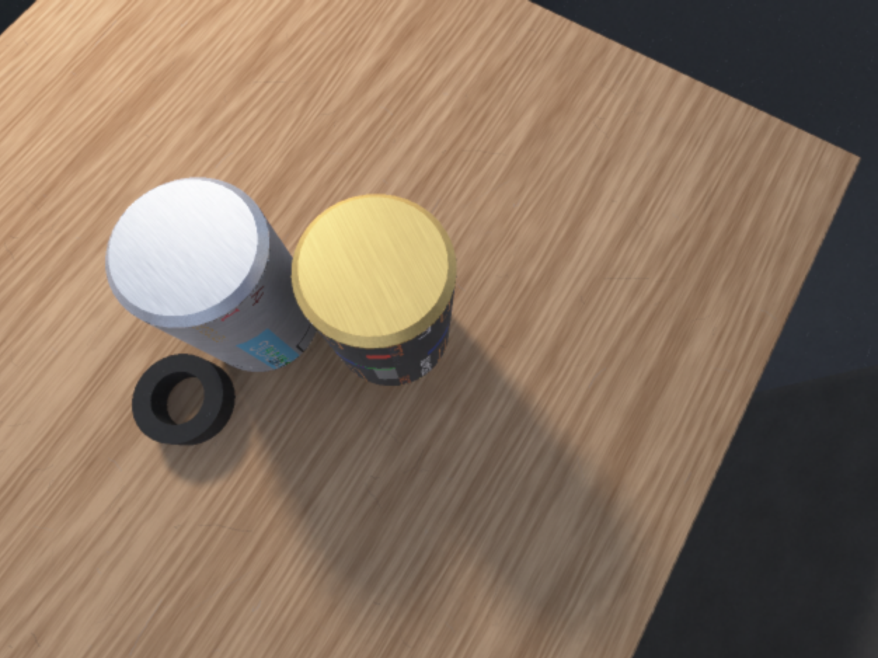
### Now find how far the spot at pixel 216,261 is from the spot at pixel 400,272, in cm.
8.1 cm

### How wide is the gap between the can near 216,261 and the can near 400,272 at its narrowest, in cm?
1.1 cm

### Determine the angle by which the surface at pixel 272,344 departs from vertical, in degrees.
0 degrees

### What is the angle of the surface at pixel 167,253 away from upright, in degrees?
90 degrees

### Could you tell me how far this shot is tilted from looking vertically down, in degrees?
16 degrees

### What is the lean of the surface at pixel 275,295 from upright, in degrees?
0 degrees

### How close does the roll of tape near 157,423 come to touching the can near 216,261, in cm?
0.5 cm

